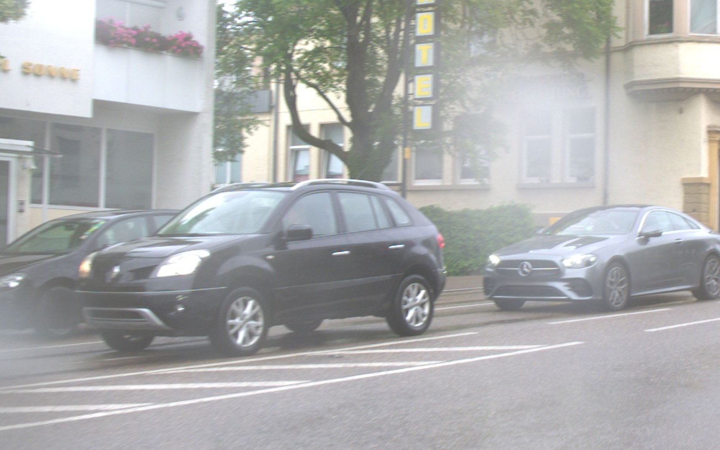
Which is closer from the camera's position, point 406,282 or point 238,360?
point 238,360

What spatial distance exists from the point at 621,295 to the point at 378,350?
249 inches

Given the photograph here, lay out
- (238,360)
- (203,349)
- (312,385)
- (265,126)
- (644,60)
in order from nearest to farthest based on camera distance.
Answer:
(312,385), (238,360), (203,349), (644,60), (265,126)

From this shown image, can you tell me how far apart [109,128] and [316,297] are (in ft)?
69.8

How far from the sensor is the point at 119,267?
14.2 m

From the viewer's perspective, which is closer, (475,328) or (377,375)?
(377,375)

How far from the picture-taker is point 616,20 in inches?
1361

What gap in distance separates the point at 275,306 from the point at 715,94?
25.8m

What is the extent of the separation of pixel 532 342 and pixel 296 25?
61.6 feet

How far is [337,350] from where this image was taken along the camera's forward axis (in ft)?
47.1

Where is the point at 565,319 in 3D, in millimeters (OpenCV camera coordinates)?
(2423, 1106, 17677)

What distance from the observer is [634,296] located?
785 inches

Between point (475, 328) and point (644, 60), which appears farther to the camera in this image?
point (644, 60)

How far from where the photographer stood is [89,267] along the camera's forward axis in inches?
562

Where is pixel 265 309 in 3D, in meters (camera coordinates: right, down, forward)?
(-0.90, 0.80, 14.39)

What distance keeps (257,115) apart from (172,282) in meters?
26.5

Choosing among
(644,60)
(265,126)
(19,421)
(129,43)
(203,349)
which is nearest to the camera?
(19,421)

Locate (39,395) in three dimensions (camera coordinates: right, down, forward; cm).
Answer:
(-230, 122, 1085)

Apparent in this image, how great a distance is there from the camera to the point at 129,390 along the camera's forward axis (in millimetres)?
11041

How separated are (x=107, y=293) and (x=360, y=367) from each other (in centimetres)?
277

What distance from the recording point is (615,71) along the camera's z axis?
131ft

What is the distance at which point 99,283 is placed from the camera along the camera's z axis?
14.3 m

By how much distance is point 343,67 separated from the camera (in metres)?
39.0
